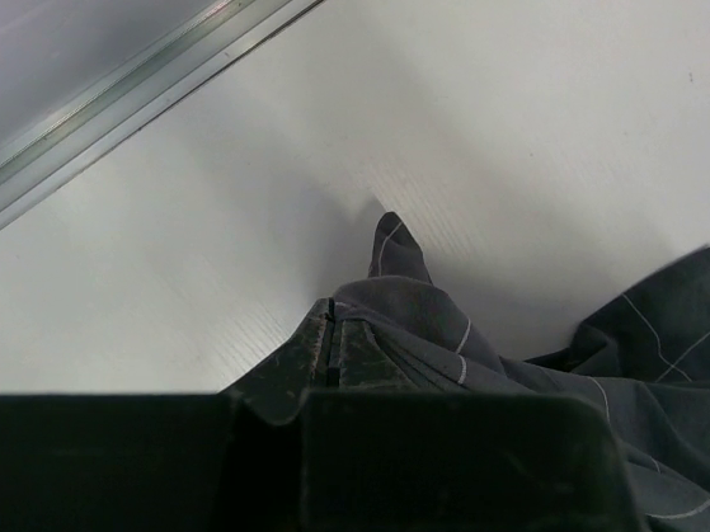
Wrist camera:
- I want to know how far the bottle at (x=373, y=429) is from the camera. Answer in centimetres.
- Not visible
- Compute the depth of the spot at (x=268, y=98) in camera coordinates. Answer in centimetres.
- 30.1 cm
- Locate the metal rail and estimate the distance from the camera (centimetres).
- (x=153, y=88), 29.7 cm
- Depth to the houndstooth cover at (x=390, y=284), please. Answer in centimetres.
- No houndstooth cover in this image
